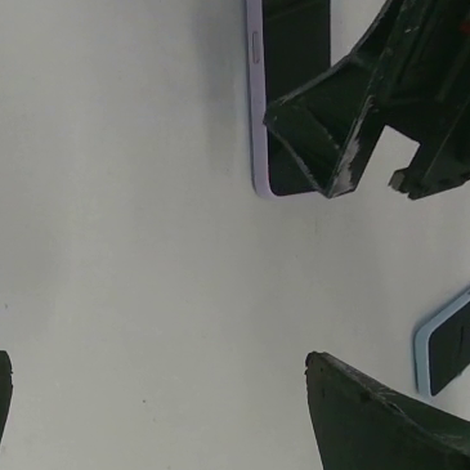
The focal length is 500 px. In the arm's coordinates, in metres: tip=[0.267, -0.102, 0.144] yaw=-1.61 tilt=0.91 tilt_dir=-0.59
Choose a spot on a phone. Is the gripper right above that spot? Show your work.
Phone: pixel (289, 23)
Where the gripper would land: (10, 309)
Error right in the image ≈ 0.185 m
Error up in the image ≈ 0.174 m
Image right, in the arm's axes = (cos(yaw), sin(yaw)) = (cos(-1.61), sin(-1.61)) = (-0.039, -0.999)
Image up, in the arm's axes = (-sin(yaw), cos(yaw)) = (0.999, -0.039)
Move = error right × image right + error up × image up = 0.185 × (-0.039, -0.999) + 0.174 × (0.999, -0.039) = (0.167, -0.192) m
New position = tip + move = (0.267, -0.102) + (0.167, -0.192) = (0.434, -0.294) m
Distance to move = √(0.167² + (-0.192)²) = 0.254 m
Lined up (within 0.02 m)? 0.254 ≥ 0.02, so no
